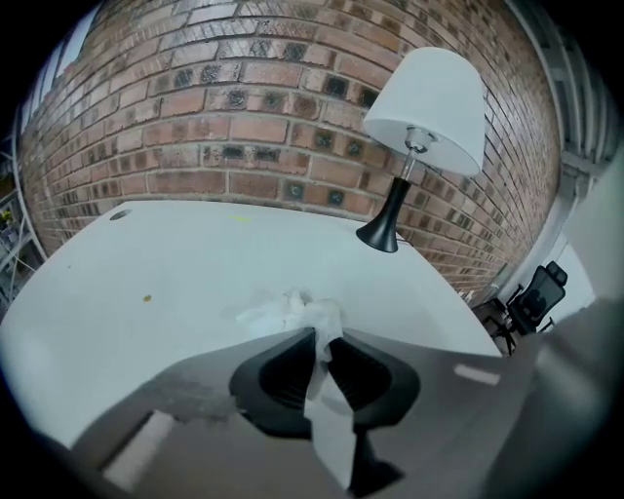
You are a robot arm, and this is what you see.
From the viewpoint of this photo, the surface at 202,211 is 253 millimetres away.
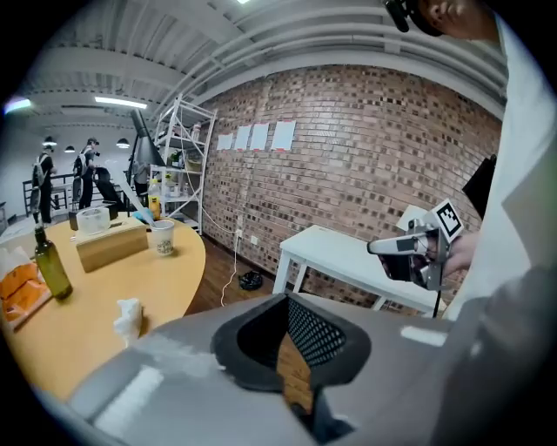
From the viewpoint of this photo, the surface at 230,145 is 1493 millimetres away.
